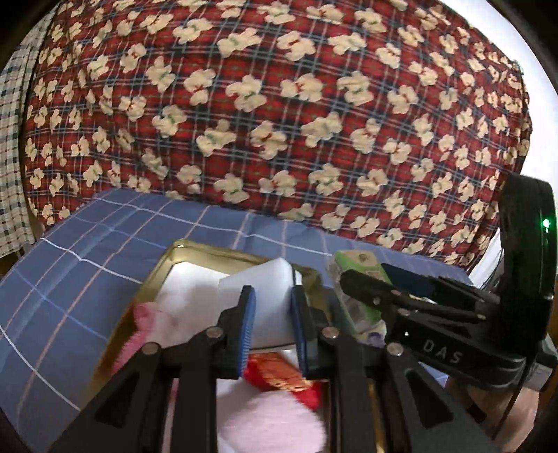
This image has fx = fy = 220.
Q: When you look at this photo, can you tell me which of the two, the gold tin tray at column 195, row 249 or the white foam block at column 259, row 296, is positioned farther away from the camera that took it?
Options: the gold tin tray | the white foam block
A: the gold tin tray
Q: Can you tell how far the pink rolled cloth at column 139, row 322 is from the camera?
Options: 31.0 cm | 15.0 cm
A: 15.0 cm
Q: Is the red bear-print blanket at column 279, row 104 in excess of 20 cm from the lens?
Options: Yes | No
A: Yes
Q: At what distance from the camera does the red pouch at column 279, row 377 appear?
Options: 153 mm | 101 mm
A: 153 mm
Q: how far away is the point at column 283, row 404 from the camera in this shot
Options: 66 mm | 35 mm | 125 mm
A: 125 mm
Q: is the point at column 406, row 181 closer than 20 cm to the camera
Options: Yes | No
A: No
